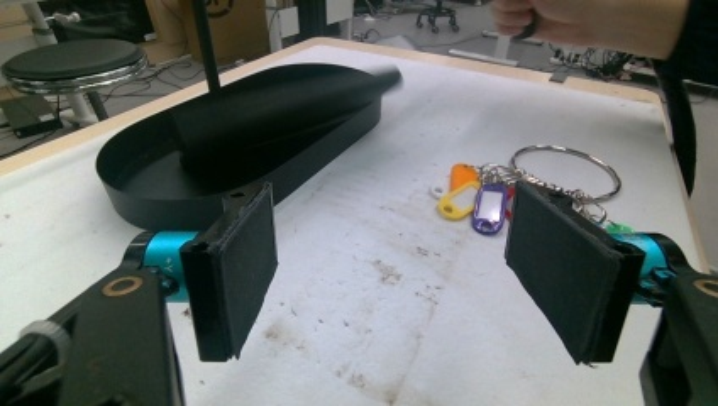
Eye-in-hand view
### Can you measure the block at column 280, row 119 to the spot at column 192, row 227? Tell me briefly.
120 mm

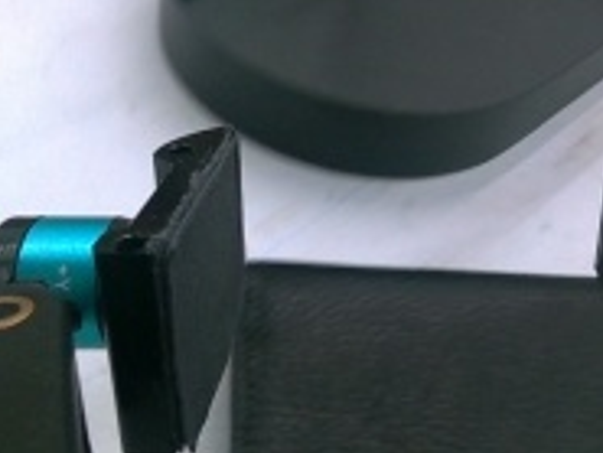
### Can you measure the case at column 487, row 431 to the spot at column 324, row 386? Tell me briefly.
39 mm

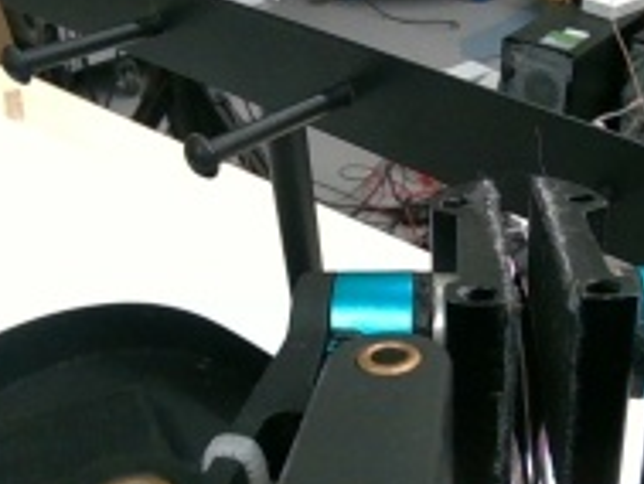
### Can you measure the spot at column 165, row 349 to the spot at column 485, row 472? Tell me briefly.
296 mm

